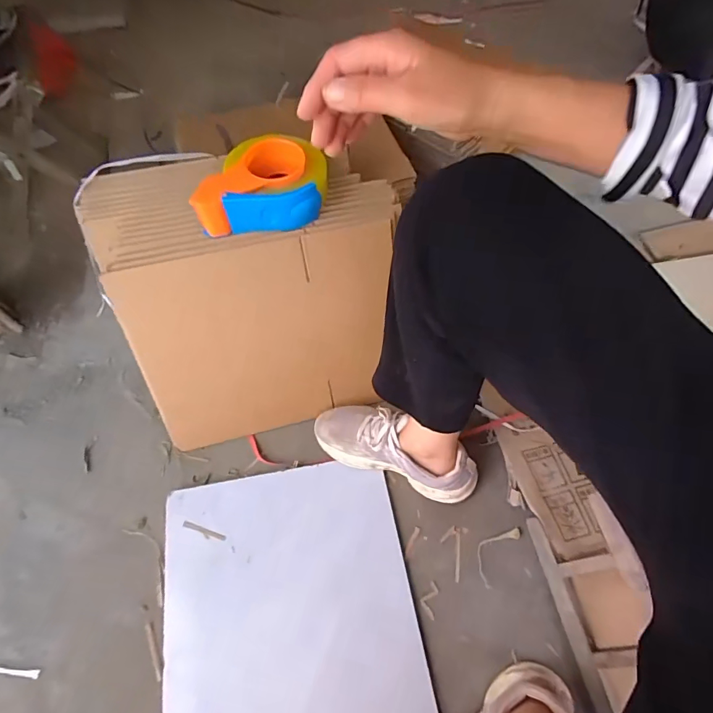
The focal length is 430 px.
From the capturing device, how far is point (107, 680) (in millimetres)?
547

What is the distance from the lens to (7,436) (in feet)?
2.282

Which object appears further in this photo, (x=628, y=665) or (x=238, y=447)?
(x=238, y=447)

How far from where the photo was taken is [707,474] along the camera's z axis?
0.325 metres

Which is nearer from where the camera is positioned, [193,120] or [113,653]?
[113,653]

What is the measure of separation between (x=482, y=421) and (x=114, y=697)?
62.6cm

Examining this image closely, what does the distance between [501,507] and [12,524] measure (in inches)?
28.47

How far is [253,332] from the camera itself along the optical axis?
2.088ft

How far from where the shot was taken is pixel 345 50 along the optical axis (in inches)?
10.98

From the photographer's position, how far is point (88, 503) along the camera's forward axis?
2.132 ft

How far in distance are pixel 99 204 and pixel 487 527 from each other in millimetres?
713

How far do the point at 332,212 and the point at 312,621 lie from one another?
0.548 metres

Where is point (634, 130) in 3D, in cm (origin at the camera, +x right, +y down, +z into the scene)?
(17.9, -14.5, 27.5)

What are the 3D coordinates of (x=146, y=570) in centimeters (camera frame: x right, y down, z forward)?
(-29.5, 30.1, 60.2)

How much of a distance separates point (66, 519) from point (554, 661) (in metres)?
0.708

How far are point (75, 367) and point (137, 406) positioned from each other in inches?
5.47

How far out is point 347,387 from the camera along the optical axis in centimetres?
68.8

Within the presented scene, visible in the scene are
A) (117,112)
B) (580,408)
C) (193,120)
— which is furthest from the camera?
(117,112)

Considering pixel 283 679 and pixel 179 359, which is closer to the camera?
pixel 283 679

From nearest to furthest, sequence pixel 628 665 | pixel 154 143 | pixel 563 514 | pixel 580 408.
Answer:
pixel 580 408 → pixel 628 665 → pixel 563 514 → pixel 154 143

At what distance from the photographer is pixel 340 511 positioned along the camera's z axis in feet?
2.092

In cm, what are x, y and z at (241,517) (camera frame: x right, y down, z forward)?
(-16.8, 23.7, 62.9)

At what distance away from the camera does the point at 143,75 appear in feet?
3.675
